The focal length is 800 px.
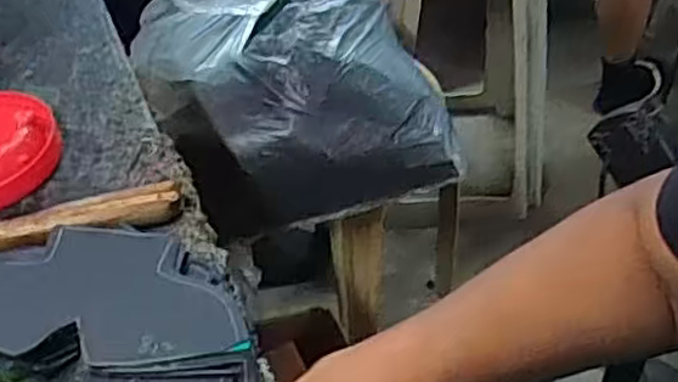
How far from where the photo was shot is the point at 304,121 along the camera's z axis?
91.7cm

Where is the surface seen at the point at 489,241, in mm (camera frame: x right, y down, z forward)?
(290, 98, 1561)

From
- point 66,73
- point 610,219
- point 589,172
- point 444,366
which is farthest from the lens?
point 589,172

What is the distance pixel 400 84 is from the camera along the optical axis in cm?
97.2

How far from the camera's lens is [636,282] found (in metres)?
0.412

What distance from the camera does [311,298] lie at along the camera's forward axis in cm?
145.5

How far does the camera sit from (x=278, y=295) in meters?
1.472

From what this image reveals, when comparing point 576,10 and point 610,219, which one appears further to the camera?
point 576,10

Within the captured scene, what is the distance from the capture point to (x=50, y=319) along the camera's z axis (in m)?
0.469

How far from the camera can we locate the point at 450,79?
6.968 feet

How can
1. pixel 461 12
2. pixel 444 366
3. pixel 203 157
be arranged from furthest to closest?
1. pixel 461 12
2. pixel 203 157
3. pixel 444 366

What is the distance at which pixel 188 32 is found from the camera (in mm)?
1016

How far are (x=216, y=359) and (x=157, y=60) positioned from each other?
27.58 inches

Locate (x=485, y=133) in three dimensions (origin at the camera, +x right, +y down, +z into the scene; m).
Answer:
(0.324, -0.128, 1.789)

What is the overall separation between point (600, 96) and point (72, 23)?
1331mm

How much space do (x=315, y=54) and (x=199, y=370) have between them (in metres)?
0.583

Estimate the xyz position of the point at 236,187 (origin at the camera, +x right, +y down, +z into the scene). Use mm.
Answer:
(-120, -4, 926)

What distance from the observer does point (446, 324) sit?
15.57 inches

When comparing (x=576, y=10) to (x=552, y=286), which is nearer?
(x=552, y=286)

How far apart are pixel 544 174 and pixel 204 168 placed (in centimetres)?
87.8

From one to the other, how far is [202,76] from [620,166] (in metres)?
0.482

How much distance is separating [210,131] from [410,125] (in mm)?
234

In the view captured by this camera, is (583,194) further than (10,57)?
Yes
